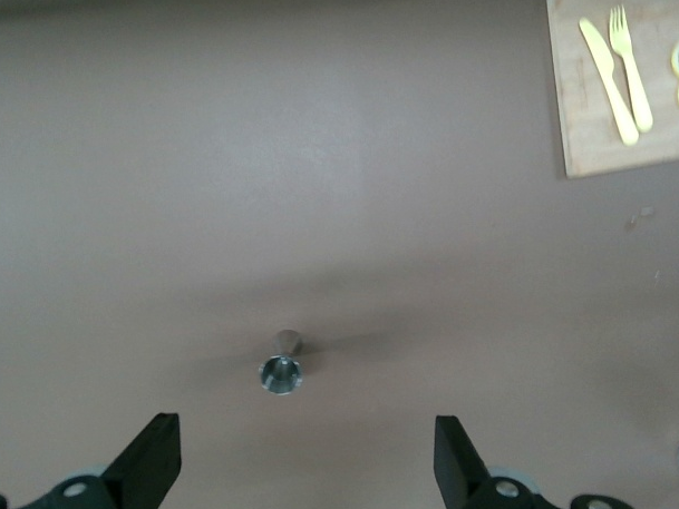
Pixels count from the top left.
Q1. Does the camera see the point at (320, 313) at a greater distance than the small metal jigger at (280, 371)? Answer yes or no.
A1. Yes

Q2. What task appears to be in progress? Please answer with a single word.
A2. Grasping

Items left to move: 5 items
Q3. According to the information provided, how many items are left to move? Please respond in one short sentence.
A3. There are 5 items left to move.

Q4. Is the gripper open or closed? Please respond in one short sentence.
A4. The gripper is open.

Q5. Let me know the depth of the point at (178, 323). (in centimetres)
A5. 59.7 cm

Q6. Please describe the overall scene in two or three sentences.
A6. Two black gripper fingers extend from the bottom edge of the view over a plain greyish surface. A small, shiny metal cup stands on the surface beyond them. In the upper right corner, a light-coloured board holds a pale yellow knife and fork, with part of another yellow item at the edge of the view.

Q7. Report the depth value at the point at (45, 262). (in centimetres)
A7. 57.5 cm

